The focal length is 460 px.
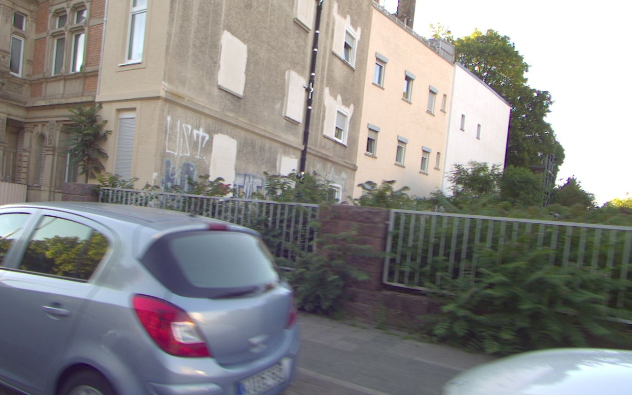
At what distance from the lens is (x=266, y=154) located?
678 inches

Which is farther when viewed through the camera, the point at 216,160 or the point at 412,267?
the point at 216,160

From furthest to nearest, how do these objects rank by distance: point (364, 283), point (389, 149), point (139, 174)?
1. point (389, 149)
2. point (139, 174)
3. point (364, 283)

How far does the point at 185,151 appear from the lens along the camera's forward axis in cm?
1346

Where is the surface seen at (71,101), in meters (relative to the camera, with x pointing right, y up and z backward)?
(-7.83, 2.98, -14.25)

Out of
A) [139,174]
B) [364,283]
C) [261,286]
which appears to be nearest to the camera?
[261,286]

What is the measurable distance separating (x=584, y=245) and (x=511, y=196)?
21.1 meters

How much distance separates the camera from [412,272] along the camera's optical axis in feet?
22.4

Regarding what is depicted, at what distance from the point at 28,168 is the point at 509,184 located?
2248cm

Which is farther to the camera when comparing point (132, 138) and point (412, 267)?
point (132, 138)

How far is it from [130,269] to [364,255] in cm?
463

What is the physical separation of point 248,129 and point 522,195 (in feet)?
51.1

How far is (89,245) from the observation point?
8.49ft

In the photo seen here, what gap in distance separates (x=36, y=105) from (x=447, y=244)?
48.7 ft

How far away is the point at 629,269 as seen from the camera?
18.5 feet

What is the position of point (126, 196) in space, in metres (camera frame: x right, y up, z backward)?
(-4.10, 0.04, -9.62)

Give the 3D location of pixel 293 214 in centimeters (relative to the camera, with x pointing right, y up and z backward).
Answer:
(-43, -32, -852)

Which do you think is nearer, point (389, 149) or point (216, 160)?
point (216, 160)

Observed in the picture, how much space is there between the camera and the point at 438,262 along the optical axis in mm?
6572

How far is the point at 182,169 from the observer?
1343 cm

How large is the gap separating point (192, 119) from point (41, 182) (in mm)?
6831

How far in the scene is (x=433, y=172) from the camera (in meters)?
31.2

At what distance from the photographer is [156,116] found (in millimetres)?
12535
